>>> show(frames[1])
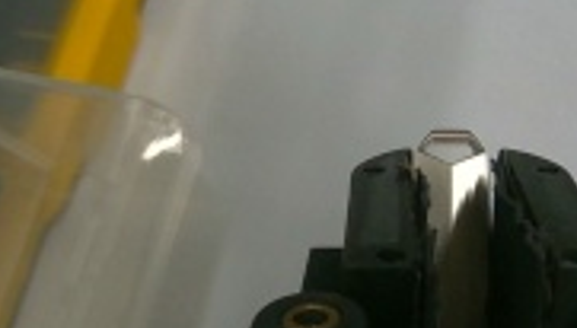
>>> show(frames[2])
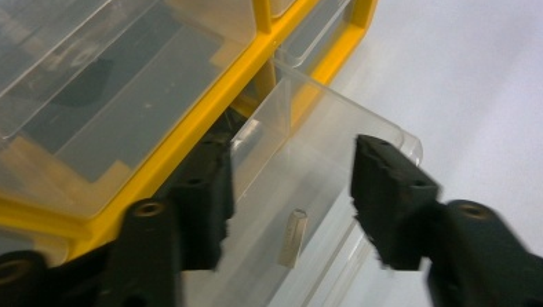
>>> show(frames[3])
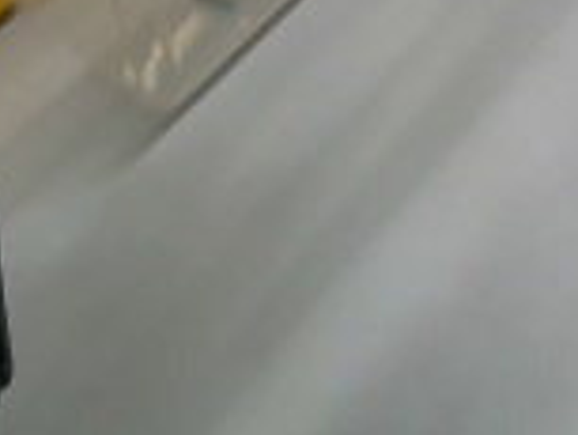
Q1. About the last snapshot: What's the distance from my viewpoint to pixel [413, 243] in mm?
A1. 210 mm

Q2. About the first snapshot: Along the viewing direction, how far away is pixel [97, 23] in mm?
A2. 257 mm

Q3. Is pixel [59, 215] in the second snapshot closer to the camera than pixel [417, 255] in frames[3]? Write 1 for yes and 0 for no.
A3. 1

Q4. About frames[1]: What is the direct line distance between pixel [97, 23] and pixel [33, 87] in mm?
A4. 105 mm

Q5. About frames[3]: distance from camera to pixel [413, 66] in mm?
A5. 232 mm

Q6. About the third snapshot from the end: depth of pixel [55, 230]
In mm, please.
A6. 262 mm

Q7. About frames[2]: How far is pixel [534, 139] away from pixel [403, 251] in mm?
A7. 241 mm

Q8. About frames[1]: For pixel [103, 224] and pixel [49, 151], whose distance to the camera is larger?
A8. Pixel [49, 151]

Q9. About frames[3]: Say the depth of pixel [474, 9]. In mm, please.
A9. 240 mm

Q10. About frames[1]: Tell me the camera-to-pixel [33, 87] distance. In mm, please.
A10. 158 mm

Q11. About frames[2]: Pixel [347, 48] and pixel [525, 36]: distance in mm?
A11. 171 mm

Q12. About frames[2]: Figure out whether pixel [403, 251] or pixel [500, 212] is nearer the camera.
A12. Pixel [403, 251]

